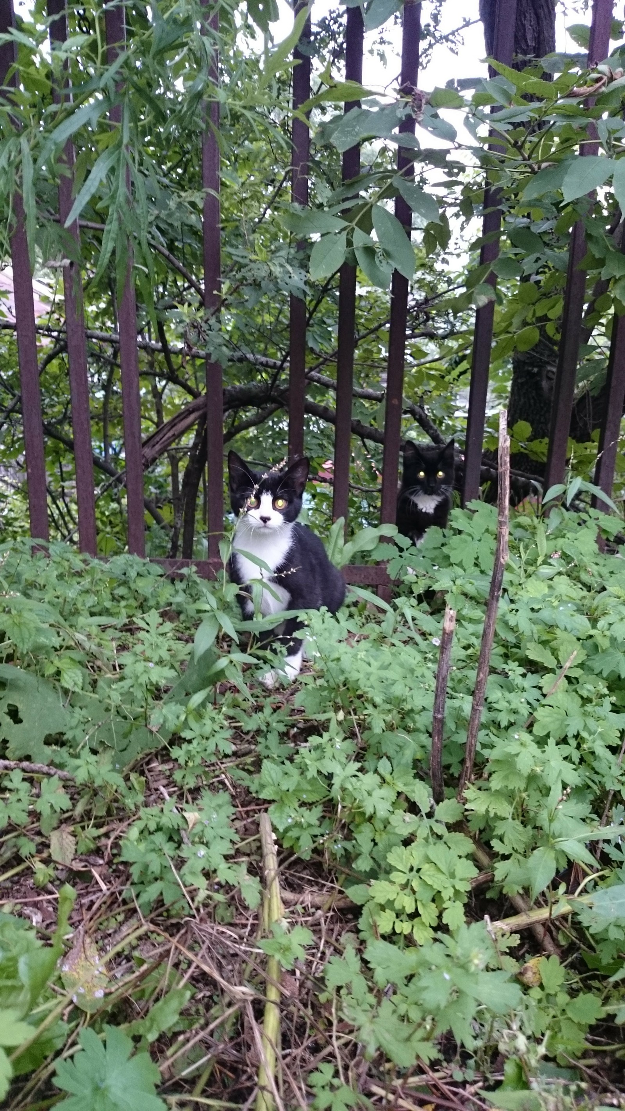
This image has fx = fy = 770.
> 0.3 m of clearance, enough for the tuxedo cat at [279, 551]?
Yes
